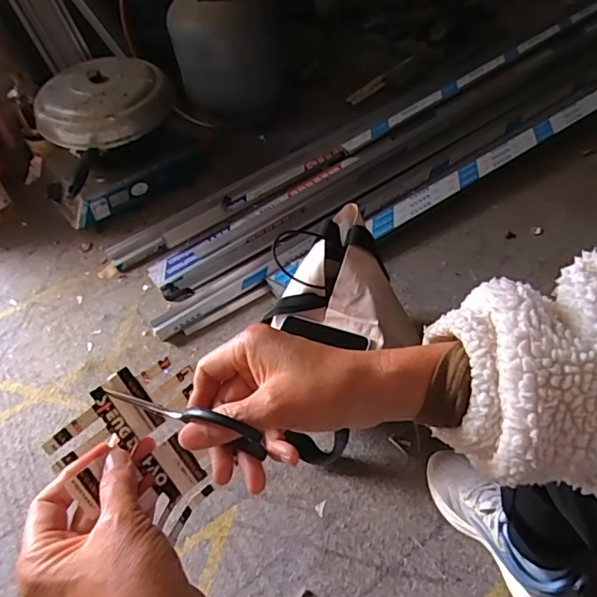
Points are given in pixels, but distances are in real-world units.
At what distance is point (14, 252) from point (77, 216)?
0.18m

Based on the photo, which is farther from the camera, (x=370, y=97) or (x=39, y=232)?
(x=370, y=97)

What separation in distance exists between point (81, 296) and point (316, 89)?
112.0cm

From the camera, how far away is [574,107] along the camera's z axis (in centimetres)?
133.4

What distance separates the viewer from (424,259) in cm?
115.3

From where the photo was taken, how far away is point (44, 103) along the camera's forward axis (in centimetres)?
127.1

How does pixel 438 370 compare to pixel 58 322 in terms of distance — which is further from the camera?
pixel 58 322

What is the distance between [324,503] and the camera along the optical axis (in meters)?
0.83

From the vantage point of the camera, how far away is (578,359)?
0.28m

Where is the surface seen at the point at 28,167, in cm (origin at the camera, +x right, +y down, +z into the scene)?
(-76.7, -37.5, 153.7)

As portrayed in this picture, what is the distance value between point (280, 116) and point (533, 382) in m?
1.59

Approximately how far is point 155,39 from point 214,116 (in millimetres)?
331

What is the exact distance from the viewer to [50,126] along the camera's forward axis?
1.26m

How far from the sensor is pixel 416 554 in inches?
30.20

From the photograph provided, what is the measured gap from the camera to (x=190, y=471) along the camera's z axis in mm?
380

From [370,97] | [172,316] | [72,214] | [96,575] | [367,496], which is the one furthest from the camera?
[370,97]

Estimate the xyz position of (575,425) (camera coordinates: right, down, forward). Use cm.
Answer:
(15.4, 7.1, 28.4)

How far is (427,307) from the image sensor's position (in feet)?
3.53

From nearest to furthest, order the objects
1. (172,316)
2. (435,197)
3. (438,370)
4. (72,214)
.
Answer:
(438,370), (172,316), (435,197), (72,214)

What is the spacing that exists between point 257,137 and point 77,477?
144.3cm

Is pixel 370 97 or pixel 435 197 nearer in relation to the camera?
pixel 435 197

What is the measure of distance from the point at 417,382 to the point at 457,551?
1.866ft

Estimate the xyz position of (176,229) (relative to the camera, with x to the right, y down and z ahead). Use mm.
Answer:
(-283, -165, 1246)
